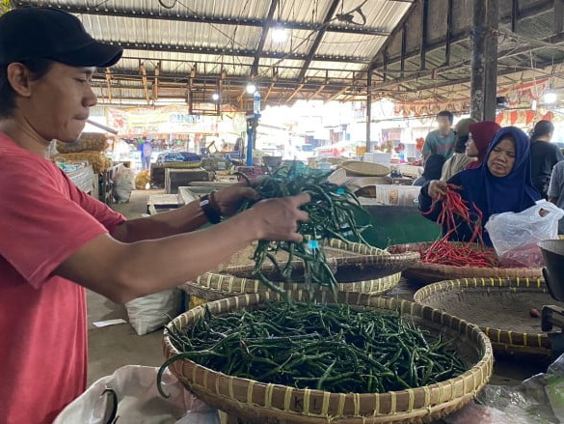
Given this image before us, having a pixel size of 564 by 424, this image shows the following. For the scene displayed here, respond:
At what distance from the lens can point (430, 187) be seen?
10.5ft

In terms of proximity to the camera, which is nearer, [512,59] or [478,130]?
[478,130]

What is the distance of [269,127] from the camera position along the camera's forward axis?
22.2m

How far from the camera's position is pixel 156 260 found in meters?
1.07

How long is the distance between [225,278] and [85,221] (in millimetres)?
1396

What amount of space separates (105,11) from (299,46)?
5134 millimetres

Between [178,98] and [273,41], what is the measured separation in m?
6.45

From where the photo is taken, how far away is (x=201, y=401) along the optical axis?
135 cm

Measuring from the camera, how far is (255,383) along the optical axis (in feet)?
3.70

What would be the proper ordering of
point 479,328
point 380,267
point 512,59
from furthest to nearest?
point 512,59 > point 380,267 > point 479,328

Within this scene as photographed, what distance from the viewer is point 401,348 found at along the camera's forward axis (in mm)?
1433

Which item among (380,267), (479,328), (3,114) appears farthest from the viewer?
(380,267)

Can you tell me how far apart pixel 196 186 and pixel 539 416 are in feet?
18.8

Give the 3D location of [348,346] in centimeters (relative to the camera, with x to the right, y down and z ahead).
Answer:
(19, 39, 142)

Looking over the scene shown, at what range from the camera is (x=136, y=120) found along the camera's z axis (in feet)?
61.2

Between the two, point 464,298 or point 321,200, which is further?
point 464,298

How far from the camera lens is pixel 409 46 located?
1311cm

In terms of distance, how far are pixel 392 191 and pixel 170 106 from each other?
14671 mm

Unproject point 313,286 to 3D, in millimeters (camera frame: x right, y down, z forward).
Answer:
(114, 265, 1734)

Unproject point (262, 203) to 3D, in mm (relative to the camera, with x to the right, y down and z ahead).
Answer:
(-50, -23, 1267)

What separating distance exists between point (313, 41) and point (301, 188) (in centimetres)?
1288

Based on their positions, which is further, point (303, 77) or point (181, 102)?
point (181, 102)

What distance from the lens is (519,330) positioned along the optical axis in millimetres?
1935
